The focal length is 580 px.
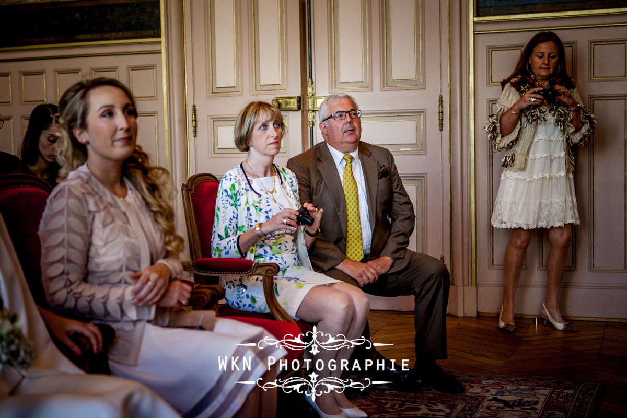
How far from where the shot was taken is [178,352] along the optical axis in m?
1.47

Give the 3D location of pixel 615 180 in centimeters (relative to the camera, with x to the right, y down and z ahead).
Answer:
(204, -19, 390)

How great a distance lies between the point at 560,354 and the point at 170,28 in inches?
138

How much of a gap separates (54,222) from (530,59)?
10.6ft

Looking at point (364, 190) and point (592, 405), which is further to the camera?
point (364, 190)

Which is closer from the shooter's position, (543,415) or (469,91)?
(543,415)

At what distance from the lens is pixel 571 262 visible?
156 inches

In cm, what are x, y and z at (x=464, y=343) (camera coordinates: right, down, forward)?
(90, 80, 342)

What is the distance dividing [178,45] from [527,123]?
8.52 feet

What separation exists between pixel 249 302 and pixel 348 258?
63 centimetres

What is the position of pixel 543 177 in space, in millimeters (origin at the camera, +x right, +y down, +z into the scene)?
(1458, -200, 3646)

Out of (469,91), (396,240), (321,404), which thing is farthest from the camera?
(469,91)

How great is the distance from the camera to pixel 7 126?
4.68 meters

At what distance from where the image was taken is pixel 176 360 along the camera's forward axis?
1.46 metres

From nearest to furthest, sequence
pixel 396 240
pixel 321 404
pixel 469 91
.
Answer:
pixel 321 404, pixel 396 240, pixel 469 91

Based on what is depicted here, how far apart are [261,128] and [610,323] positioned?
9.31 ft

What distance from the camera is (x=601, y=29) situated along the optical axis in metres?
3.87

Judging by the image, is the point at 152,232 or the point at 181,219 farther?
the point at 181,219

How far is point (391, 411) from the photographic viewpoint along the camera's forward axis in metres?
2.40

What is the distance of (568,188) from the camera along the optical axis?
12.1ft

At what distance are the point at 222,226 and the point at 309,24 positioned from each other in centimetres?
236

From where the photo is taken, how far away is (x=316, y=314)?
7.43ft

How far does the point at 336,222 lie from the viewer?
2.80 metres
